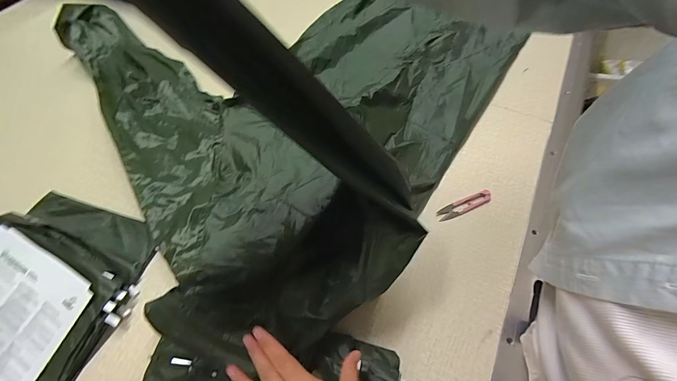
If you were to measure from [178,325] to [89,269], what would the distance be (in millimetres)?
197

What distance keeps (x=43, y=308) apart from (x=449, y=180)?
0.677m

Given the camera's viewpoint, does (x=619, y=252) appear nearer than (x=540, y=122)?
Yes

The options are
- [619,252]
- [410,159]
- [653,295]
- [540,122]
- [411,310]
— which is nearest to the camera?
[653,295]

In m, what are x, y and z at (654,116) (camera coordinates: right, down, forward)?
(0.177, -0.042, 0.179)

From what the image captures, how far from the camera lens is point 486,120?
67.0 cm

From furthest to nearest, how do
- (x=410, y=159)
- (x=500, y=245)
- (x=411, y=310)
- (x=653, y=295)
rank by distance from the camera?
(x=410, y=159)
(x=500, y=245)
(x=411, y=310)
(x=653, y=295)

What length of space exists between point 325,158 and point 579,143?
0.204 m

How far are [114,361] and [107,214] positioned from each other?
0.253 m

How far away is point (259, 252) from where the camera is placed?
0.511 m

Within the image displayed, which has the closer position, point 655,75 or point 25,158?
point 655,75

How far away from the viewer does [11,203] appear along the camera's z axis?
717mm

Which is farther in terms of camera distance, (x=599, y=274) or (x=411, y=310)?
(x=411, y=310)

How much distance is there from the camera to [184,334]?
16.01 inches

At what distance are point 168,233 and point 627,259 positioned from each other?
0.543 meters

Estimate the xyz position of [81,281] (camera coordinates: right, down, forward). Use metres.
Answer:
(-0.384, 0.135, 0.478)

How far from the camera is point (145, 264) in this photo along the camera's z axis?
520 millimetres

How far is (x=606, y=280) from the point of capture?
20.3 centimetres

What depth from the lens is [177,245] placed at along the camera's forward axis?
492 millimetres

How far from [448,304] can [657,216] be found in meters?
0.331

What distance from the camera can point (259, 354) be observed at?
12.83 inches

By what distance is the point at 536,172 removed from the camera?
59.6 cm

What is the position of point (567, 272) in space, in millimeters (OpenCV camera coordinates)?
(170, 61, 238)
